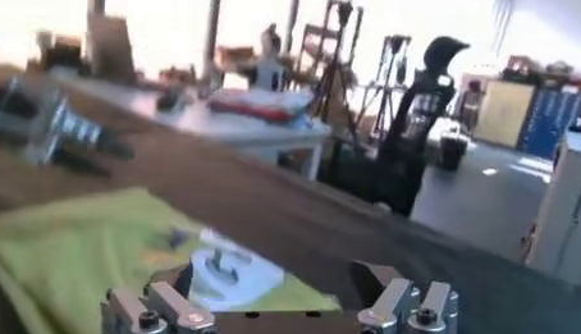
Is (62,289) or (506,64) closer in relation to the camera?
(62,289)

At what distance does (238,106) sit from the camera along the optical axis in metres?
1.262

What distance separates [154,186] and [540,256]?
3.230 ft

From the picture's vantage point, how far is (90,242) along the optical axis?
36.0 centimetres

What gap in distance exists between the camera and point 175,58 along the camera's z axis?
172.79 inches

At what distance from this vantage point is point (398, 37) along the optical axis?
370.1 cm

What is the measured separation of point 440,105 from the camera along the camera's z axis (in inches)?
82.32

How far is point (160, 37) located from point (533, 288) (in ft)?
14.021

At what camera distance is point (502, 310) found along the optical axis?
429 mm

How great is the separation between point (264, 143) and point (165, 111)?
297 millimetres

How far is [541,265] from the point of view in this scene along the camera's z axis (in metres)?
1.103

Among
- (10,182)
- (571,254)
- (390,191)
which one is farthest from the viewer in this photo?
(390,191)

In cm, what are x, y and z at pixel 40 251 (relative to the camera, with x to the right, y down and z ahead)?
(-21.4, 7.2, 34.0)

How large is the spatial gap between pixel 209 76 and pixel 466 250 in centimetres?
377.9

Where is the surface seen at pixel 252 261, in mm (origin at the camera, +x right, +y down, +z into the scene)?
(-33, 81, 357)

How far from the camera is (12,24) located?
3.125 meters

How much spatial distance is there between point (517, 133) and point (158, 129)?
23.365 ft

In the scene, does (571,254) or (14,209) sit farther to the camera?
(571,254)

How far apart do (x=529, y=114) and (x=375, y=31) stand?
2687mm

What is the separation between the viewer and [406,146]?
206.1 cm

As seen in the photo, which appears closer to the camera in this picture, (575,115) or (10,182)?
(10,182)

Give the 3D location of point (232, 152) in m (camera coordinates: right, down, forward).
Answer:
(-0.120, -0.028, 0.849)

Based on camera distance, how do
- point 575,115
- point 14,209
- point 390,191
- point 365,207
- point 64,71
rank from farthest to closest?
point 575,115 → point 390,191 → point 64,71 → point 365,207 → point 14,209
